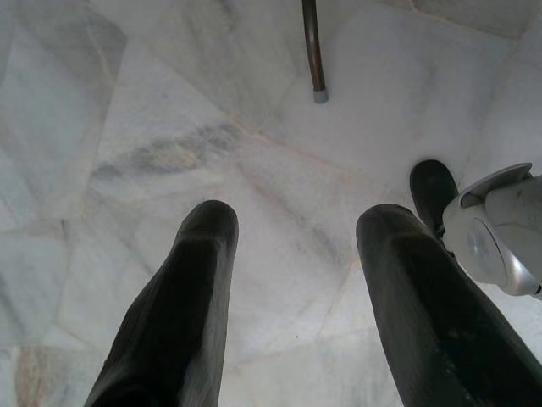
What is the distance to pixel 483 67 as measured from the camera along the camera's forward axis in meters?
0.564

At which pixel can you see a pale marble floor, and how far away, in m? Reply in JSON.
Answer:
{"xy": [253, 126], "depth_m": 0.661}

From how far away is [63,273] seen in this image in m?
0.833

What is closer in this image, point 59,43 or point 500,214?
point 500,214

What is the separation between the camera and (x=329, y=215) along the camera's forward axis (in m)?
0.644

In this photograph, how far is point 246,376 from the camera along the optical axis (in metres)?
0.726

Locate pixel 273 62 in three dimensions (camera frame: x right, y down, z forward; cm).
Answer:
(0.0, -25.9, 64.2)

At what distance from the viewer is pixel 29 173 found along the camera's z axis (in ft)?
2.767

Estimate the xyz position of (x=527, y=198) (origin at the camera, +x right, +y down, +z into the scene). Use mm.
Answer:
(169, -4, 233)

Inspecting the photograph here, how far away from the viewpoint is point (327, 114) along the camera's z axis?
62.6 centimetres

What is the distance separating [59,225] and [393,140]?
0.758m

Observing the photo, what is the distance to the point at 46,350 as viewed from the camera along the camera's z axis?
2.851 feet

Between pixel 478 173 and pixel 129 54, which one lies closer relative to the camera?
pixel 478 173

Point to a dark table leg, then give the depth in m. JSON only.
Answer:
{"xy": [313, 52], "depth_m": 0.549}

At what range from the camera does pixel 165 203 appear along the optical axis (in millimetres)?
728

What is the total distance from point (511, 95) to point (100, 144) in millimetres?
786

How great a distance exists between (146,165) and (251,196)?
0.789ft

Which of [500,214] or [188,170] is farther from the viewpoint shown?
[188,170]

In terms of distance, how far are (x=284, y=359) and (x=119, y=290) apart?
1.297 ft
